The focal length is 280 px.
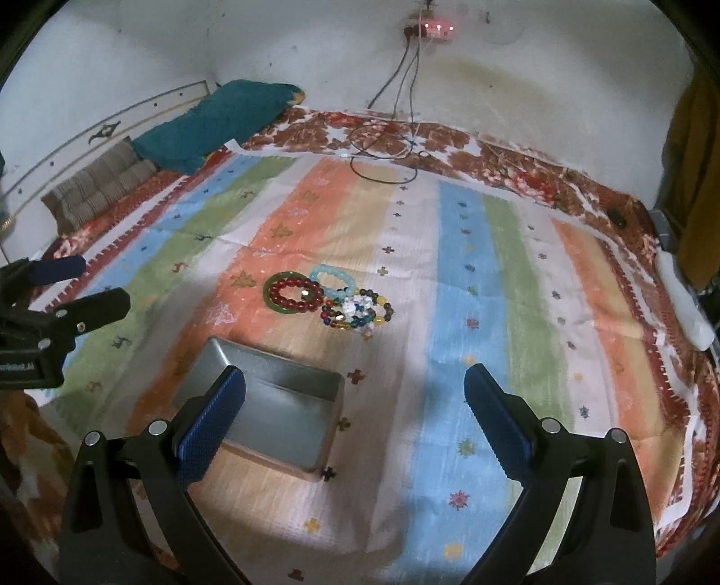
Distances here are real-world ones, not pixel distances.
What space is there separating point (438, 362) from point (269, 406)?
20.1cm

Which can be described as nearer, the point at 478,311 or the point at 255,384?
the point at 255,384

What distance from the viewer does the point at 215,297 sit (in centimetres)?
35.2

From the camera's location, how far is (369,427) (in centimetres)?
26.1

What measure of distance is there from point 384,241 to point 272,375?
0.30 m

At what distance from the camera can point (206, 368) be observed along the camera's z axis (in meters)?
0.24

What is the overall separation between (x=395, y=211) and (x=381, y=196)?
2.46 inches

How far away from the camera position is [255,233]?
45.5 cm

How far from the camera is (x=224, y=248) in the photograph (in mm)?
423

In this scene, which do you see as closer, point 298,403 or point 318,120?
point 298,403

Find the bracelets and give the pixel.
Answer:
[333, 296]

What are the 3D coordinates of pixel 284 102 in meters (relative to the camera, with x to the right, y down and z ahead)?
(-0.295, -0.759, 0.873)

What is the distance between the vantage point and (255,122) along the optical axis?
78.9 centimetres

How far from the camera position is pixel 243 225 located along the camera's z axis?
1.545 feet

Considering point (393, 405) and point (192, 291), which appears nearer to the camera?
point (393, 405)

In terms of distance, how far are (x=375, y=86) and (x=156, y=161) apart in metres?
0.81

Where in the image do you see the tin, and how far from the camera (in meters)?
(269, 407), 0.263 meters

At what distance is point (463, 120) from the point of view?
0.82m

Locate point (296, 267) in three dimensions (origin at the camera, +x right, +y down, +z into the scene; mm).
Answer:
(-95, -42, 410)
